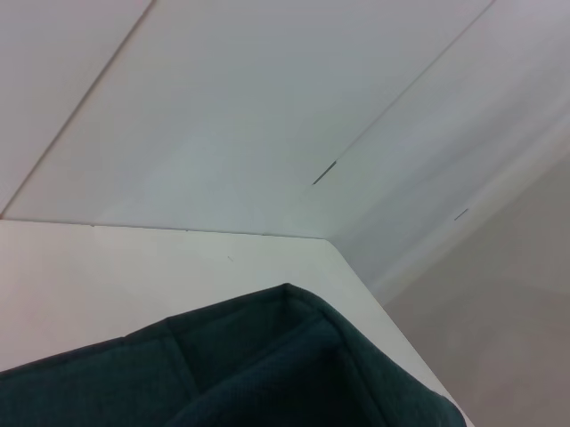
How far off is the pale wall near (267,107) from whoever took this picture (centimetres)? 51.2 cm.
How far off is pixel (47,299) from whoever took this picture (centimetres)? 41.9 cm.
How far off is pixel (192,201) from whoever took this picture (centimetres)? 57.9 cm.
How far off is pixel (103,17) from whoever took this picture (centimetres)? 33.9 cm.
